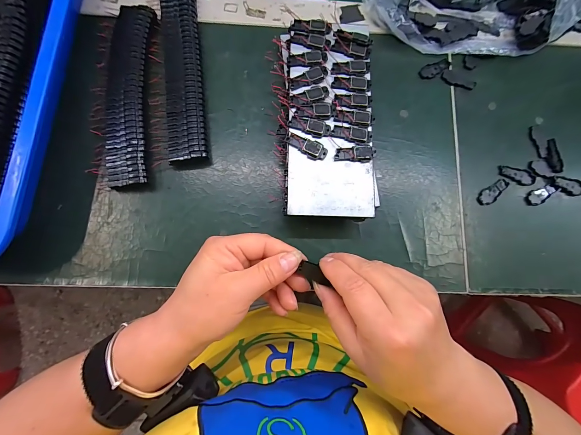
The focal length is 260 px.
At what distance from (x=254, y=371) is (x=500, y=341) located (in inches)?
44.86

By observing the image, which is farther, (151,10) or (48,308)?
(48,308)

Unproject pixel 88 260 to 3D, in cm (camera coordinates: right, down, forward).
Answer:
(-19.3, 4.2, 25.0)

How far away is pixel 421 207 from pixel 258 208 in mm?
171

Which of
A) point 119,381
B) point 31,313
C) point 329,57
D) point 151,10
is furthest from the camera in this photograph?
point 31,313

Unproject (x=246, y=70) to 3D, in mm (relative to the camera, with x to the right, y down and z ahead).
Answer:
(-49, -165, 293)

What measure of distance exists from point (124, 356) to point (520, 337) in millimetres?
1332

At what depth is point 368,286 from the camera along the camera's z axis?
177 mm

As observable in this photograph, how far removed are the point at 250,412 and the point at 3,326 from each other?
1222 mm

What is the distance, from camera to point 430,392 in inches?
6.83

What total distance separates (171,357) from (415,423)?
0.659 ft

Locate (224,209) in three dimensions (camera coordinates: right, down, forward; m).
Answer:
(-0.067, -0.008, 0.267)

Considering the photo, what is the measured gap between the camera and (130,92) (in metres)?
0.27

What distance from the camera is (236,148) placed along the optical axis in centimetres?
27.7

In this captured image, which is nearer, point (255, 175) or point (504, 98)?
point (255, 175)

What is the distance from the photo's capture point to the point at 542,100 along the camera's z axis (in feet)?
1.03

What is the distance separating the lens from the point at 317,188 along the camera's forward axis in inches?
9.35

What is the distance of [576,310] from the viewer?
0.65 metres

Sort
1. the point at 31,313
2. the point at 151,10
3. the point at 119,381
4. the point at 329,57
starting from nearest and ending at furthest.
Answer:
the point at 119,381 → the point at 329,57 → the point at 151,10 → the point at 31,313

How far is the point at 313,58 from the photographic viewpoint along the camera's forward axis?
0.834 ft

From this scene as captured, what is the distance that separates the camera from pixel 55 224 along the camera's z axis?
10.11 inches

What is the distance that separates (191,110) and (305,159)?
12.8cm

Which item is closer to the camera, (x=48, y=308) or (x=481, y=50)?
(x=481, y=50)
